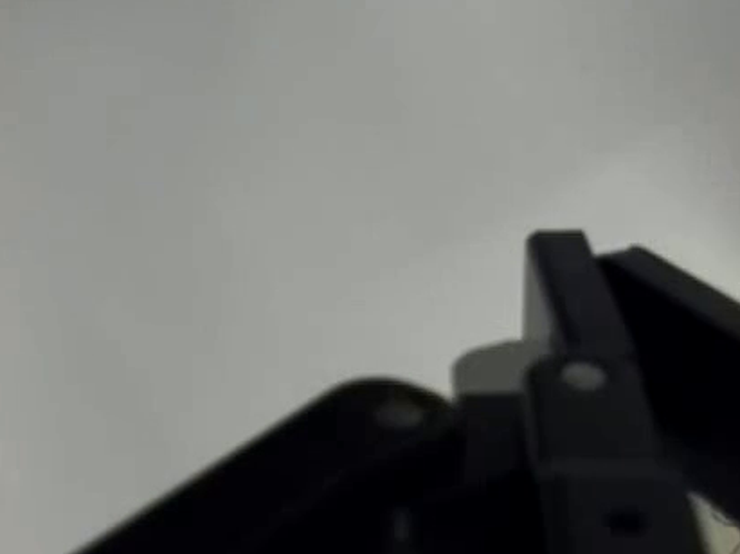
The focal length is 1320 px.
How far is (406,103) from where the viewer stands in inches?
10.86

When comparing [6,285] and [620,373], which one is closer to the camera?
[620,373]

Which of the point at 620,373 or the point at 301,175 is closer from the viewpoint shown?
the point at 620,373

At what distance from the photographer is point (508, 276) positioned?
291mm

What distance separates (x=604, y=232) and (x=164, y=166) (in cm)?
9.6

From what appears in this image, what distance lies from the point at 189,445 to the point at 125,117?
7.8 centimetres

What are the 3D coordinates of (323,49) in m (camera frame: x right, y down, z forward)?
(-0.010, -0.047, 0.271)

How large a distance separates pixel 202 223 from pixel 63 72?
4.4cm

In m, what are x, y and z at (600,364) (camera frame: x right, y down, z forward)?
(0.023, 0.008, 0.131)

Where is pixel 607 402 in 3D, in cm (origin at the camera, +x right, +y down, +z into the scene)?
(2.2, 1.1, 12.5)

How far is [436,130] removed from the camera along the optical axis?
0.912 feet

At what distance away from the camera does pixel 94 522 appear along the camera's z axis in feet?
1.03

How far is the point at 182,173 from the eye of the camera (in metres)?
0.28

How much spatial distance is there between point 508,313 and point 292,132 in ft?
0.21

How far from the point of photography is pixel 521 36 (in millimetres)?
270

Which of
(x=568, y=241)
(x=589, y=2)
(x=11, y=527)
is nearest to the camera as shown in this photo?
(x=568, y=241)

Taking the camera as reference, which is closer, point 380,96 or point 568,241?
point 568,241

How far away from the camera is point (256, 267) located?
29.0 cm

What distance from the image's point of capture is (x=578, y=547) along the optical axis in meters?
0.10

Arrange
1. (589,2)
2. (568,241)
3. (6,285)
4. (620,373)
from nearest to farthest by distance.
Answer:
(620,373) < (568,241) < (589,2) < (6,285)

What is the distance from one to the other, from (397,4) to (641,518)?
0.602 ft

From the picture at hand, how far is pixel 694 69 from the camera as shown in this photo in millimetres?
273
